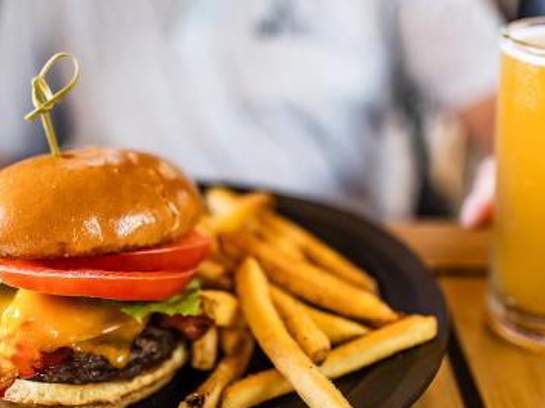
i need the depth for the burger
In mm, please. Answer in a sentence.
Relative to the camera, the burger sits at a depth of 413 mm.
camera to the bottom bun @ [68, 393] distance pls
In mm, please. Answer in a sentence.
Looking through the camera, the bottom bun @ [68, 393] is about 423 mm away.
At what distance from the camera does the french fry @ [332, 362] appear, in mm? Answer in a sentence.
In camera coordinates, the french fry @ [332, 362] has a depth of 430 mm.
